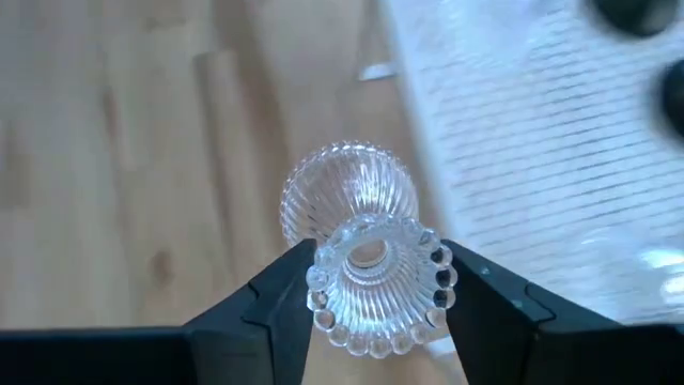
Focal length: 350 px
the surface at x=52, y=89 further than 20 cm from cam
Yes

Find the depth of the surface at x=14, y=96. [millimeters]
Roughly 367 mm

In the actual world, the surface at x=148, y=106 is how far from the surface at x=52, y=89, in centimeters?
Roughly 10.4 cm

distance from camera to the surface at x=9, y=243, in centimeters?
Roughly 34.6 cm

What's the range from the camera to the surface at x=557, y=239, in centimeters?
Roughly 21.2 cm

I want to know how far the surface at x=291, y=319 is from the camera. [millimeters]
Roughly 71 mm

